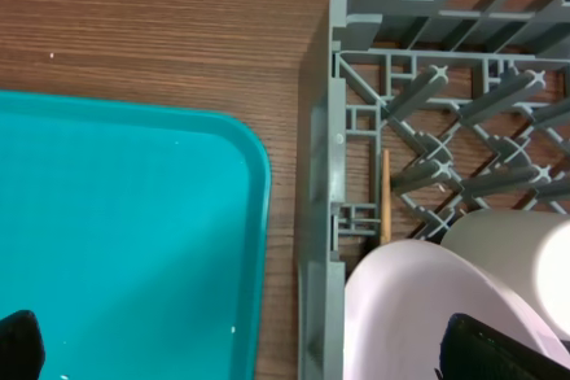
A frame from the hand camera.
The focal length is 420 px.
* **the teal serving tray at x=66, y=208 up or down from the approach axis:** down
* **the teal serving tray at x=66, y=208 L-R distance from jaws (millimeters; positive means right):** -132
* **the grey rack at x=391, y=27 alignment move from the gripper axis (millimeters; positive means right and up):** 102, 48
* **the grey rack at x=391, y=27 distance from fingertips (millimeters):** 259
